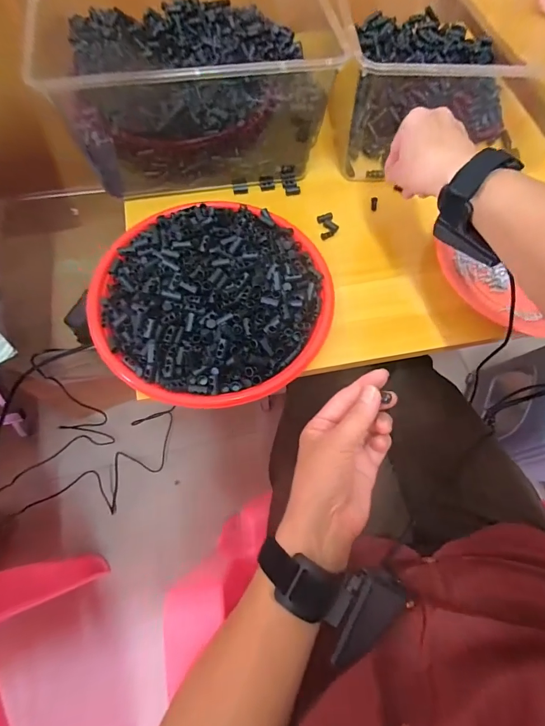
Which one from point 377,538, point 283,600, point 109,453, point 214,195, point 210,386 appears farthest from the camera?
point 109,453

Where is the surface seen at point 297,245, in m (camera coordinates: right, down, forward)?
(0.028, -0.130, 0.417)

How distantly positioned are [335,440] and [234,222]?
0.250 m

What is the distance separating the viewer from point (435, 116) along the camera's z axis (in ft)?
1.128

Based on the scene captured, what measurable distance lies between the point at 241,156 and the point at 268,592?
0.437 m

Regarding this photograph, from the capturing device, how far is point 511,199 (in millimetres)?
261

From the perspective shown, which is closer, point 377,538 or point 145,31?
point 377,538

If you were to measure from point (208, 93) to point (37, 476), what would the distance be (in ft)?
2.457

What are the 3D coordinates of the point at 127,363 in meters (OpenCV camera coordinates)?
(-0.133, 0.001, 0.346)

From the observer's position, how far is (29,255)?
69.9 cm

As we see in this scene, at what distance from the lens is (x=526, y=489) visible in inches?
16.22

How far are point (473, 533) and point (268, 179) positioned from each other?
0.465 metres

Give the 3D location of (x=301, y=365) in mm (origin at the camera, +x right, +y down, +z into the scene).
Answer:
(29, 2, 367)

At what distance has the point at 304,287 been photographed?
381mm

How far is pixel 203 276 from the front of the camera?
0.372m

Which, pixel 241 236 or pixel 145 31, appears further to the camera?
pixel 145 31

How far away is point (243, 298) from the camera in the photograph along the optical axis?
37.2 centimetres

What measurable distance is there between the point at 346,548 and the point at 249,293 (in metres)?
0.239

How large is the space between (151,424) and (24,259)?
1.305 feet

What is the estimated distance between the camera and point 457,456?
44.1 cm

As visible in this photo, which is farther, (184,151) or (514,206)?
(184,151)

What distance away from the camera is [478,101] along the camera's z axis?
1.754ft

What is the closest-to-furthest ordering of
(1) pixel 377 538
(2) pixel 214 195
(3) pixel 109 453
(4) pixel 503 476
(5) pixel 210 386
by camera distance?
(5) pixel 210 386, (1) pixel 377 538, (4) pixel 503 476, (2) pixel 214 195, (3) pixel 109 453
